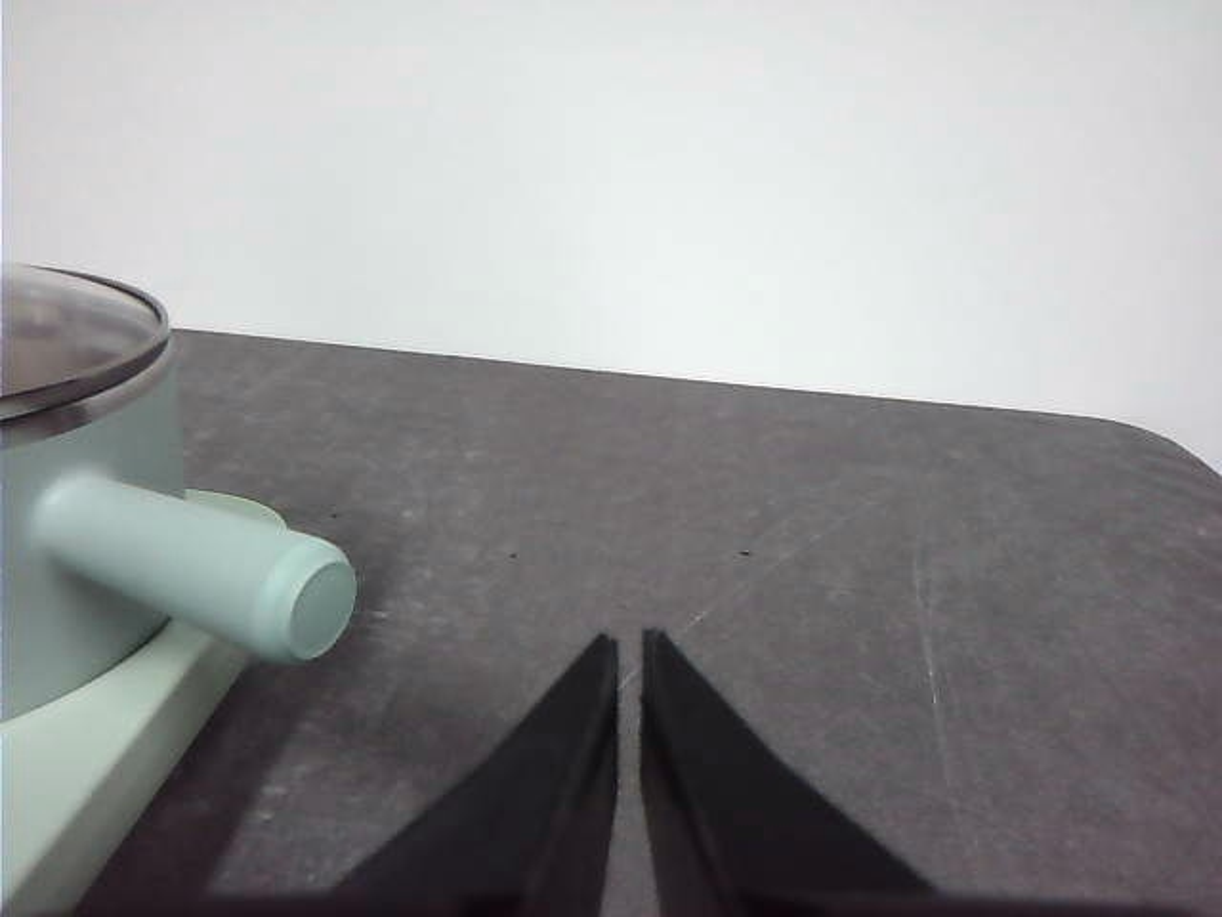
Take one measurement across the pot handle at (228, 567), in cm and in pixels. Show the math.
True size ≈ 8.7 cm
Edge pixels: (50, 486), (347, 621)
Apparent size = sqrt((347 - 50)^2 + (621 - 486)^2) = 326 px
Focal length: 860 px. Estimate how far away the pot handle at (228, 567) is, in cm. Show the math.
Distance = focal length * true size / apparent size = 860 * 8.7 / 326 = 23.0 cm
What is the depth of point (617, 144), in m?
0.664
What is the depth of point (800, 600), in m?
0.432
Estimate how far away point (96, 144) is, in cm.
67.7
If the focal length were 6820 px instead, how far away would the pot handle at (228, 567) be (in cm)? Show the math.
Distance = focal length * true size / apparent size = 6820 * 8.7 / 326 = 182.0 cm
